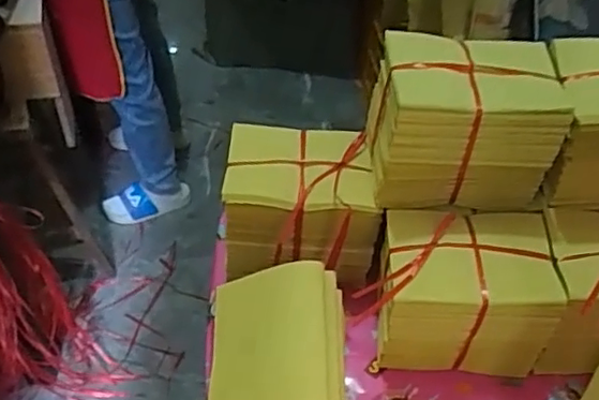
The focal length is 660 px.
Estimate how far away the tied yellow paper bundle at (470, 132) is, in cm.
66.3
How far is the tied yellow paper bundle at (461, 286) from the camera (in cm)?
68.2
